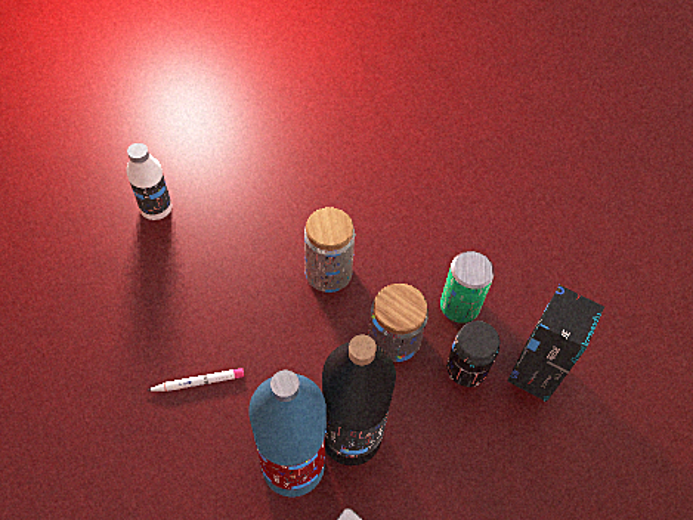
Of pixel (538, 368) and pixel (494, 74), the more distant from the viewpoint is pixel (494, 74).
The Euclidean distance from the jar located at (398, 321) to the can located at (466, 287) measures 11.6cm.
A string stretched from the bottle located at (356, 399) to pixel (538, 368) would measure 33.1cm.
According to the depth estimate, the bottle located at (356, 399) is 84.2cm from the camera.
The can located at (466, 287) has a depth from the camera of 107.1cm.
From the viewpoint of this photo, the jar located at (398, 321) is 104.7cm away.
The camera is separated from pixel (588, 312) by 96.4cm.
